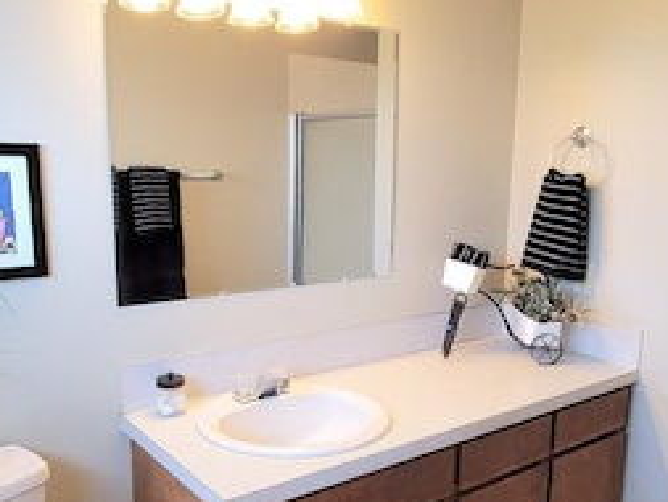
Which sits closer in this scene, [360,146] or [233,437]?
[233,437]

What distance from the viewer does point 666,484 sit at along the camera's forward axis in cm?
219

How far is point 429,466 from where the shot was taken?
167cm

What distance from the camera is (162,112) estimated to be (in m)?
1.77

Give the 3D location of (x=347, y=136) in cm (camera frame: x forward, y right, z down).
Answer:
(213, 4, -35)

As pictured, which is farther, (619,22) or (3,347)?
(619,22)

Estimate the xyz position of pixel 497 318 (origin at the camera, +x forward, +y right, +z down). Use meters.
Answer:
(2.56, 0.61, 0.25)

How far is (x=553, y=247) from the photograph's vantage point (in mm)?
2308

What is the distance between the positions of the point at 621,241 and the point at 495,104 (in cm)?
64

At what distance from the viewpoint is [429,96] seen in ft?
7.45

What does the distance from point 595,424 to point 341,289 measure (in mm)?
887

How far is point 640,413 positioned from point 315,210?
1.25 m

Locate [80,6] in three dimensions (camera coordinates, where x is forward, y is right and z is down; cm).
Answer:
(161, -59, -56)

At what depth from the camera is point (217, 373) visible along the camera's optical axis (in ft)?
6.22

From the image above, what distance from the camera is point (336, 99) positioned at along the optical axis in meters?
2.09

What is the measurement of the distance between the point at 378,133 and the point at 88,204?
0.95m

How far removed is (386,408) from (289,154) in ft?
2.54

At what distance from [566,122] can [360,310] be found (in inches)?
37.5

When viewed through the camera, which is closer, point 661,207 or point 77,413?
point 77,413

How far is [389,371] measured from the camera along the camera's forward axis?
2167mm

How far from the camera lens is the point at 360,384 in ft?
6.64
